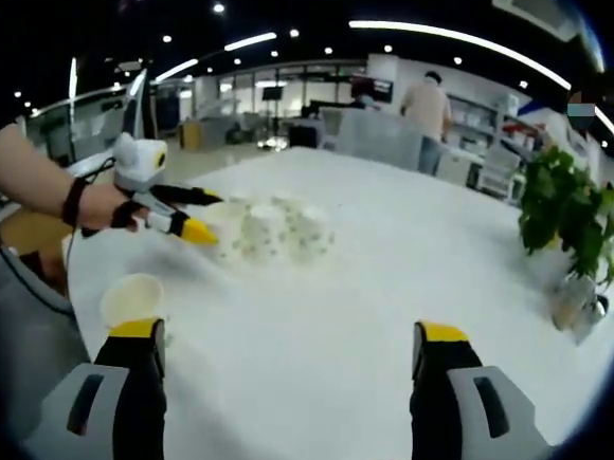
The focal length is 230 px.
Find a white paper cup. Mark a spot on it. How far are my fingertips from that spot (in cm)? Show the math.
Where the fingertips would meet: at (305, 315), depth: about 12.8 cm
White paper cup: at (224, 216), depth: about 33.1 cm
Forward = object depth - fingertip depth = 33.1 - 12.8 = 20.3 cm
Right of the fingertips: about -10.4 cm
Down from the fingertips: about -6.7 cm
Straight-line distance = sqrt(forward^2 + right^2 + down^2) = sqrt(20.3^2 + (-10.4)^2 + (-6.7)^2) = 23.8 cm
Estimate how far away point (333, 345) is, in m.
0.228
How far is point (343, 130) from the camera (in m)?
1.097
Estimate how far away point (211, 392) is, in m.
0.170
